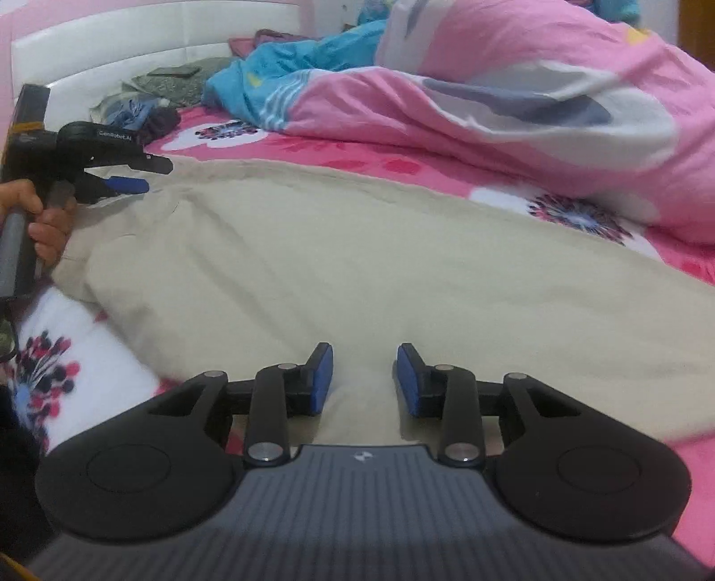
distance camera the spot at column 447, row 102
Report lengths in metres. 0.38
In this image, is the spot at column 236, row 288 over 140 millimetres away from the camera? Yes
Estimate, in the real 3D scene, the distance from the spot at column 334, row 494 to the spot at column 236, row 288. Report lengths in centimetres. 14
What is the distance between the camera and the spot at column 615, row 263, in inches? 9
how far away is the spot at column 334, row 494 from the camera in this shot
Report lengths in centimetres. 5
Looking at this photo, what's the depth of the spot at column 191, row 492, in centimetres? 4
